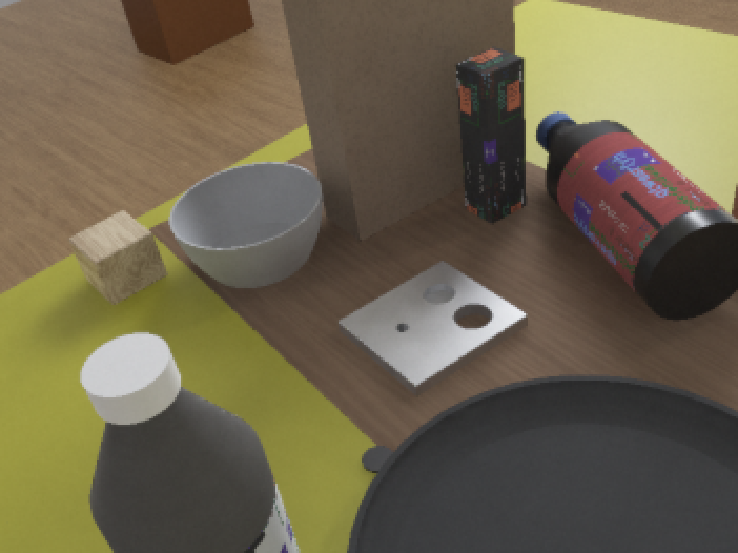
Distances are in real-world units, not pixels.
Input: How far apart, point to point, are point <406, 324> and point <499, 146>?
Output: 15.1 centimeters.
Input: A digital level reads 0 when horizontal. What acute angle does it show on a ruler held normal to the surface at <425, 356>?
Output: 90 degrees.
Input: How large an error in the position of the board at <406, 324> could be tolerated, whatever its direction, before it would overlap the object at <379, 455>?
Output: 4.4 centimeters.
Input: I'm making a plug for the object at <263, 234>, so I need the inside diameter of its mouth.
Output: 11.2 centimeters.
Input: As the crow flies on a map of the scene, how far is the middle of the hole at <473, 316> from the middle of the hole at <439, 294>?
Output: 3.3 centimeters.
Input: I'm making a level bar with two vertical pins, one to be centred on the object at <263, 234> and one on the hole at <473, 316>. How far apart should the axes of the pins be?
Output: 19.1 centimeters.
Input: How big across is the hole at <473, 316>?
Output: 2.5 centimeters.
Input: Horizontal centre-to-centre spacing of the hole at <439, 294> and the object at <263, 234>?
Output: 15.9 centimeters.
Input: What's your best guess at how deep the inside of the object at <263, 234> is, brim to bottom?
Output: 4.6 centimeters.
